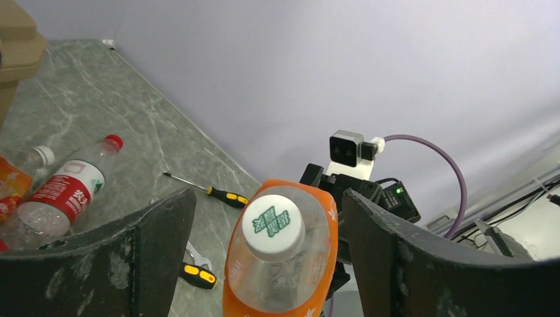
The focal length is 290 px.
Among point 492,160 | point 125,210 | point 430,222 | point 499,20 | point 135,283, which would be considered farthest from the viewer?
point 430,222

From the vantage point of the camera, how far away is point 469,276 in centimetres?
4.9

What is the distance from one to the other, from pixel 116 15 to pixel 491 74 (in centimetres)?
89.8

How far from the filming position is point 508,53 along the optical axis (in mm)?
577

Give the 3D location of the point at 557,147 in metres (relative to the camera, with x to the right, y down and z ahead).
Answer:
(0.628, -0.029, 0.637)

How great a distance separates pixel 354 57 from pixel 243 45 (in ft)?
0.886

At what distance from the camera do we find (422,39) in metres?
0.599

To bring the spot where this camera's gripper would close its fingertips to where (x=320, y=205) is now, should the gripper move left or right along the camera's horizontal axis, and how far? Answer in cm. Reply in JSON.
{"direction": "right", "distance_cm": 3.4}

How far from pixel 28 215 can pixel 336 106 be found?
605 mm

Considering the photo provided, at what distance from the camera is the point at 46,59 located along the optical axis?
577 millimetres

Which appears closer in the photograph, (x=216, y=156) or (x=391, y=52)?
(x=391, y=52)

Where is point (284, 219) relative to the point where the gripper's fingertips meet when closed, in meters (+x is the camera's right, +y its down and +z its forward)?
(0.009, 0.015, 0.009)

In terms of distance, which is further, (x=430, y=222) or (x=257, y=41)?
(x=430, y=222)

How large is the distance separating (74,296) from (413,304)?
7.9cm

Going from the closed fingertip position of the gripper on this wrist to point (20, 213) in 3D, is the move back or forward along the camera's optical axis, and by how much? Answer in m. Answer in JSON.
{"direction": "forward", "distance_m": 0.187}

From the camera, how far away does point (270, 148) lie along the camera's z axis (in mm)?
796

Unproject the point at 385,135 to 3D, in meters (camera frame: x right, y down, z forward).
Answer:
(0.261, -0.061, 0.701)

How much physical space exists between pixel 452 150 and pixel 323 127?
12.33 inches

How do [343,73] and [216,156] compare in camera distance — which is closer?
[343,73]

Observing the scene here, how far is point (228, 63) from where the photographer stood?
72.6 cm

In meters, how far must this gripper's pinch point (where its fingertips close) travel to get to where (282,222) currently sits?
0.020

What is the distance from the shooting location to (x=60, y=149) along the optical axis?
0.476 m

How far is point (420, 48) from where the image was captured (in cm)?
60.6

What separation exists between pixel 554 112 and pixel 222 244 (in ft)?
2.476

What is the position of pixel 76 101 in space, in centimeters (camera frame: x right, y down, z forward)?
(-40.3, -11.7, 56.2)

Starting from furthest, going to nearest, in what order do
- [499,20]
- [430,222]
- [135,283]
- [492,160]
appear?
[430,222], [492,160], [499,20], [135,283]

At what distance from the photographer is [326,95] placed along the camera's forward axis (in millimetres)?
695
